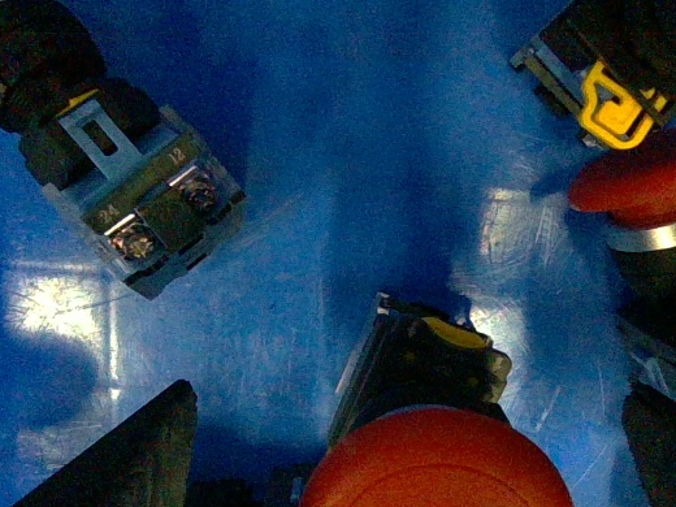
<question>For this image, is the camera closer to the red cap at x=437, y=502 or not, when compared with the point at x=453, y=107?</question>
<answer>yes</answer>
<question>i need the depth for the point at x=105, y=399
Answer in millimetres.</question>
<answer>141 mm</answer>
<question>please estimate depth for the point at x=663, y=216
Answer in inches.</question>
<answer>4.1 in</answer>
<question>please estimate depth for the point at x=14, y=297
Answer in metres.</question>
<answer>0.140 m</answer>
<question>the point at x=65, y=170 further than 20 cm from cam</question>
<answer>no</answer>
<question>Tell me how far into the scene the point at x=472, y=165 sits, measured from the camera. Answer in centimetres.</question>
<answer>13.2 cm</answer>
